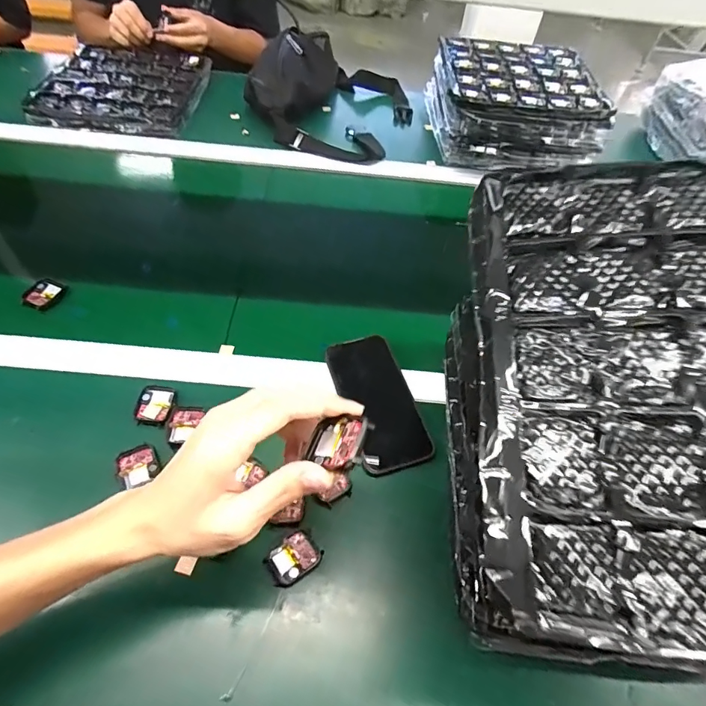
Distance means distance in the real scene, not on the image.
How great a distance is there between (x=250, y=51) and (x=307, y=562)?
1.139 meters

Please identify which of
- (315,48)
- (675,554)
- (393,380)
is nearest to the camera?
(675,554)

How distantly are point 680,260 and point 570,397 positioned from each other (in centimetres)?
11.7

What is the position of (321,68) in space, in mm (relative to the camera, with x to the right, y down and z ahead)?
(-62, -565, 912)

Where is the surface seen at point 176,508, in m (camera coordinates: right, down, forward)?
(-0.107, 0.094, 0.277)

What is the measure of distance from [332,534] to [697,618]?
0.295m

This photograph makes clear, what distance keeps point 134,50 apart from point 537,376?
1.077 metres

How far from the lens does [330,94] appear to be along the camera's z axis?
0.950 m

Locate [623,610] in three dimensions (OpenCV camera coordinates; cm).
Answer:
(13.0, 12.4, 22.2)

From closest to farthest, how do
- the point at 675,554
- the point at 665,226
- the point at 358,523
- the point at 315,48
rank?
the point at 675,554, the point at 665,226, the point at 358,523, the point at 315,48

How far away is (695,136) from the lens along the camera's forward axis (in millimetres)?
807

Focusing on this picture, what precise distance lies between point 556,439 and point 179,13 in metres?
1.127

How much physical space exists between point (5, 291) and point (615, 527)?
3.151 feet

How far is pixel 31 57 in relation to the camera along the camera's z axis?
955mm

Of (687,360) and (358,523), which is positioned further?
(358,523)

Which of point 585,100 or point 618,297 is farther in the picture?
point 585,100

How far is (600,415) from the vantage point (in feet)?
0.829

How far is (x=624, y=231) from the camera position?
0.978ft

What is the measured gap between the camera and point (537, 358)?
10.64 inches

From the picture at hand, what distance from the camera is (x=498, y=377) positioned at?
0.875 feet

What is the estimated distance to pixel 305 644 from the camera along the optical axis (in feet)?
1.271

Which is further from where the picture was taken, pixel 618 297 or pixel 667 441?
pixel 618 297

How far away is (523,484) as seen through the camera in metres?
0.244
